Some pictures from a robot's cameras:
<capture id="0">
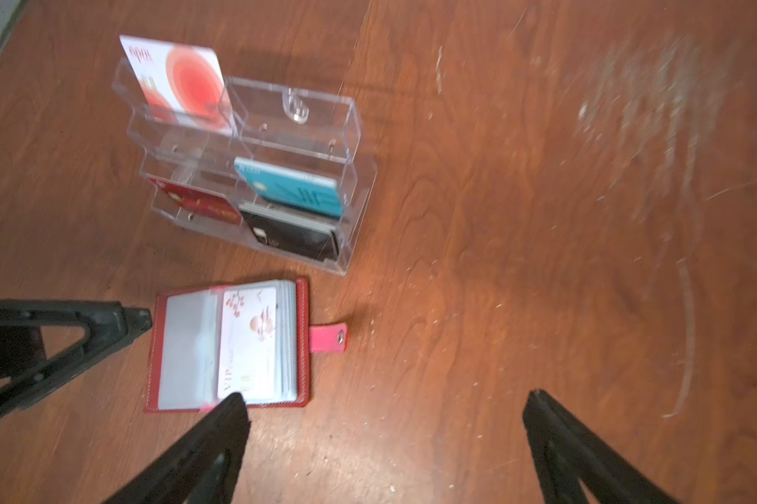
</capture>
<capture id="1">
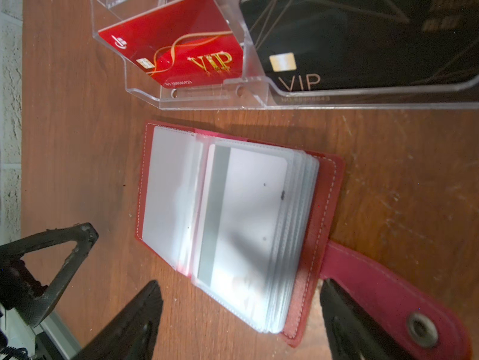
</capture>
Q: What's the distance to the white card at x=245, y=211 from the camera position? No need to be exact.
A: 0.12m
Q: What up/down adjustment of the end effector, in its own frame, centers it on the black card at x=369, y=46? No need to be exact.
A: Up: 0.09m
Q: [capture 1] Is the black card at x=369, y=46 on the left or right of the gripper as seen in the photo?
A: Right
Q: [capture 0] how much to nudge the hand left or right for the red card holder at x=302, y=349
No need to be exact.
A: Left: 0.07m
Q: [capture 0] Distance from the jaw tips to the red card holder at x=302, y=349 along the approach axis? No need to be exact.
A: 0.13m
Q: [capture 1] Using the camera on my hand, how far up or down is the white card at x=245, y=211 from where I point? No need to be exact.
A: Up: 0.02m
